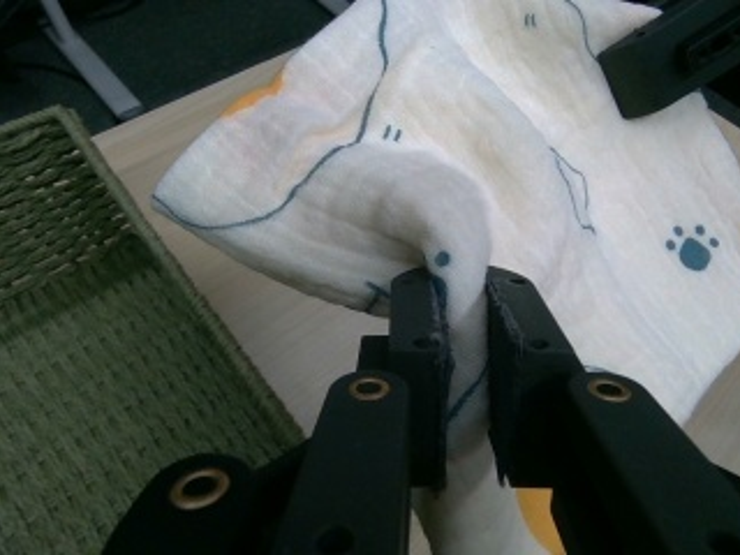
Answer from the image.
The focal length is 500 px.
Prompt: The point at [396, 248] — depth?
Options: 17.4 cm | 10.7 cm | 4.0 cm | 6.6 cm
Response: 10.7 cm

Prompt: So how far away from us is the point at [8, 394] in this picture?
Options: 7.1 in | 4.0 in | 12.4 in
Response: 12.4 in

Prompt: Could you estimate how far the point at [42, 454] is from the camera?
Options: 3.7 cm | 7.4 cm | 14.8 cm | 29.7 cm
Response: 29.7 cm

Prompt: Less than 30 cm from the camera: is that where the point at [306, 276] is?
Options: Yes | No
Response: Yes

